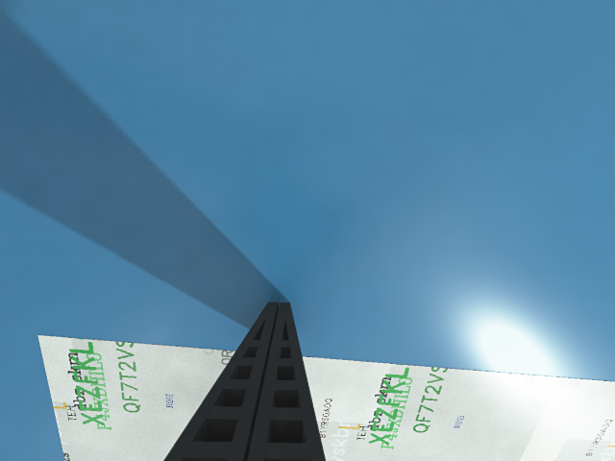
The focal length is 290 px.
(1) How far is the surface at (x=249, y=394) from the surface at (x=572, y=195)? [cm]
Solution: ~11.5 cm
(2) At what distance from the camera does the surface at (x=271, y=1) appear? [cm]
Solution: ~7.7 cm
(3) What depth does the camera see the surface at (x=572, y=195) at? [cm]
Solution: ~9.5 cm
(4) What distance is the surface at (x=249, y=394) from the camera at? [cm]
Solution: ~6.4 cm
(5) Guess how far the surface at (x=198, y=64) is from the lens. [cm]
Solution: ~8.2 cm
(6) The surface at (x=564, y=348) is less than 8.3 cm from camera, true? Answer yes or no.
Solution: no
